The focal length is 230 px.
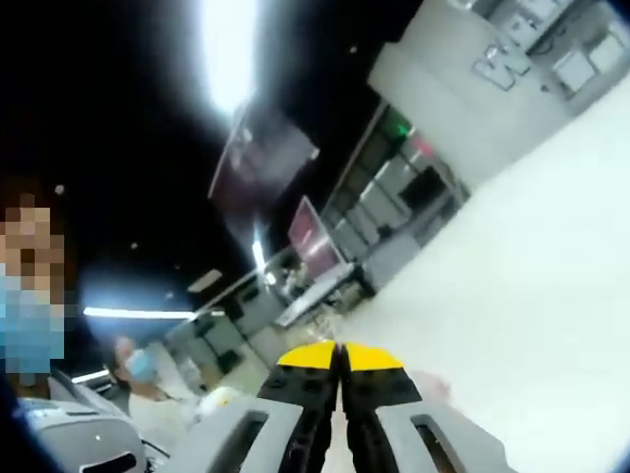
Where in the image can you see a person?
(155,374)

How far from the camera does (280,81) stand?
2.15 metres

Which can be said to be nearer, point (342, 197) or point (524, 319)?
point (524, 319)

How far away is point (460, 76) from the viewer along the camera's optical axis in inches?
68.05

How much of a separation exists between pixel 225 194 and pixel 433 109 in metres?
2.52

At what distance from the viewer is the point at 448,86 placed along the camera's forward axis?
74.49 inches

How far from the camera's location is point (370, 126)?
11.612 feet

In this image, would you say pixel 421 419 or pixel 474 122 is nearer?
pixel 421 419

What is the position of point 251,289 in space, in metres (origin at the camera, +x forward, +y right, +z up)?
(4.968, -1.439, -1.188)

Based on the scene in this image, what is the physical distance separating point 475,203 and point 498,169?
6.110ft

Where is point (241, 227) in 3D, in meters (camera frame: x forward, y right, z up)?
(0.943, -0.310, 0.037)

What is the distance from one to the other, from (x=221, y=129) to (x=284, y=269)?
326.4cm

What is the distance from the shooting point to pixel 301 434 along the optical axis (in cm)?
4.7

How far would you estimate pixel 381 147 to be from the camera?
145.00 inches

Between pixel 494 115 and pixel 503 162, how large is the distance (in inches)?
21.13

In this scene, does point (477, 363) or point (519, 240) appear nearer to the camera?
point (477, 363)

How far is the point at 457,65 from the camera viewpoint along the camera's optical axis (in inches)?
65.80

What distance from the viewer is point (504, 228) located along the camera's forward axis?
359 mm

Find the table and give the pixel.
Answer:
(557,325)
